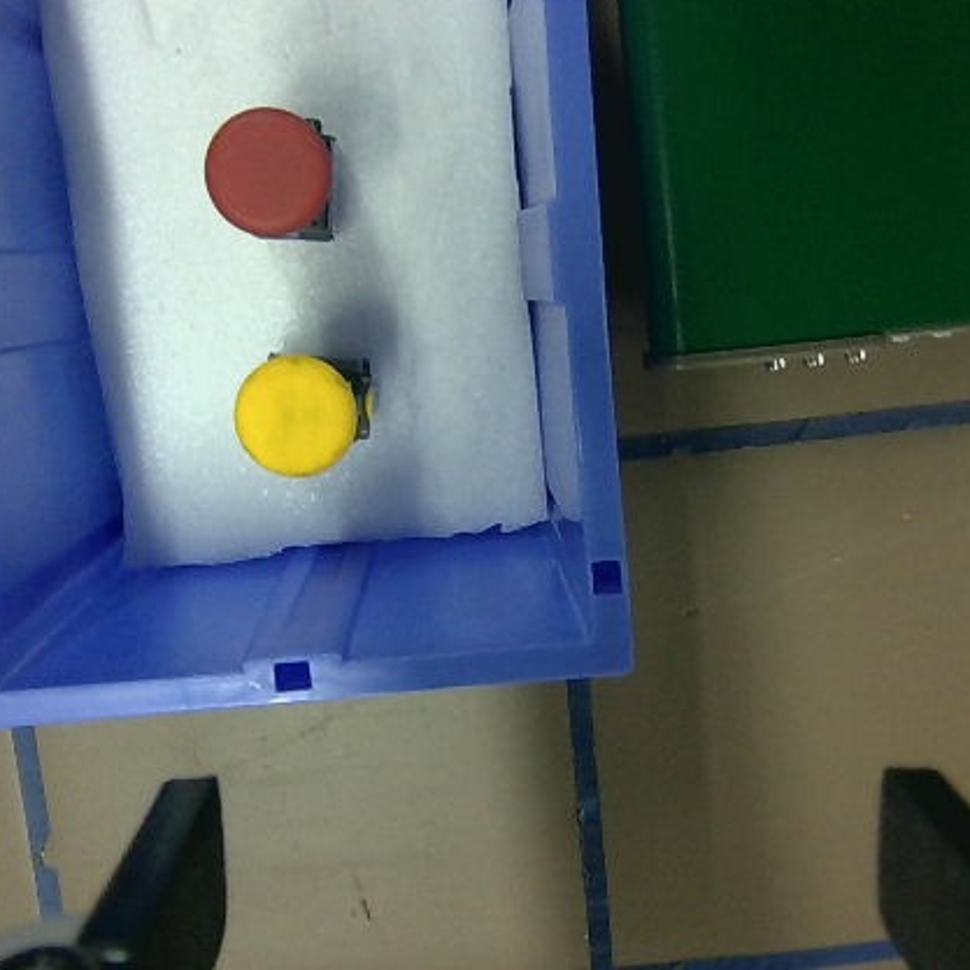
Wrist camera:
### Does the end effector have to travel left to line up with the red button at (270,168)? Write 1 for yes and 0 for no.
1

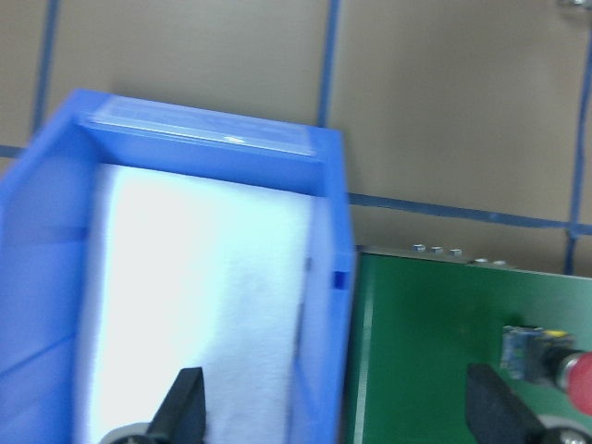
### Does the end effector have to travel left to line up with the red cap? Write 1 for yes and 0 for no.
0

